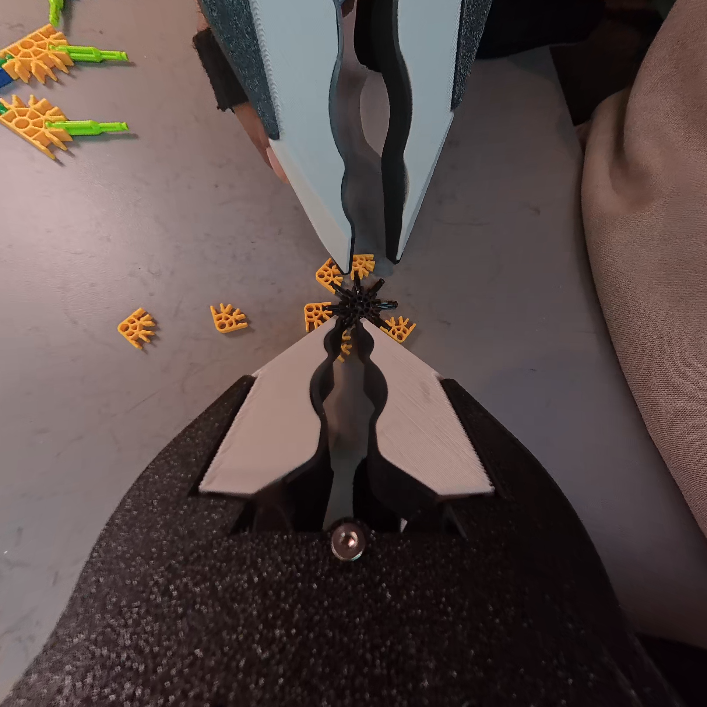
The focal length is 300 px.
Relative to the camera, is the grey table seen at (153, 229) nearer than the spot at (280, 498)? no
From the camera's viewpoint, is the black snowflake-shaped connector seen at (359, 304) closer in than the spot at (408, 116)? no
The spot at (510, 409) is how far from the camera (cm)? 16.0 cm
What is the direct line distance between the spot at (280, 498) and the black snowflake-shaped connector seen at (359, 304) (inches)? 4.4 in
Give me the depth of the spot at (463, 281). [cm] 17.5 cm
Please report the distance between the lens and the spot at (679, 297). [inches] 5.9 in
